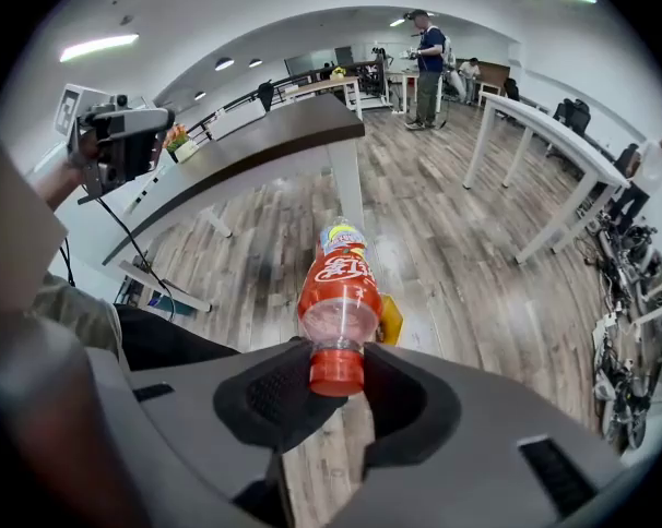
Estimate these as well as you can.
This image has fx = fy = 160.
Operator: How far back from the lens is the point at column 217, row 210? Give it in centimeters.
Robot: roughly 171.9 centimeters
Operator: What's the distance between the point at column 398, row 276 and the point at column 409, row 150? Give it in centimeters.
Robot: roughly 158.9 centimeters
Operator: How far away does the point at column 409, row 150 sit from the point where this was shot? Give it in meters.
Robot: roughly 1.533 meters
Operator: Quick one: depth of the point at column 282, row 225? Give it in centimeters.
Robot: roughly 129.0 centimeters
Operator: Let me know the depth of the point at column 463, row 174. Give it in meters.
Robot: roughly 1.190 meters
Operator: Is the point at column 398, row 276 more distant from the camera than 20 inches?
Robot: yes
